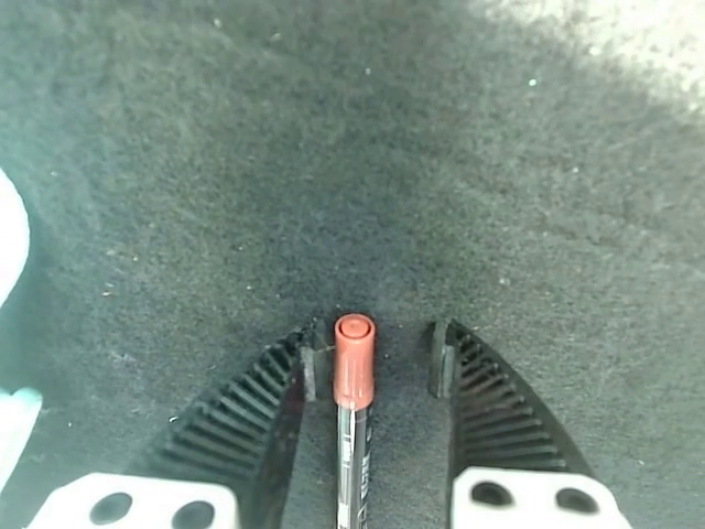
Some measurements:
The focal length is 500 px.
Operator: Range to the orange cap (m)? A rough figure will do. Digits only.
Robot: 0.12
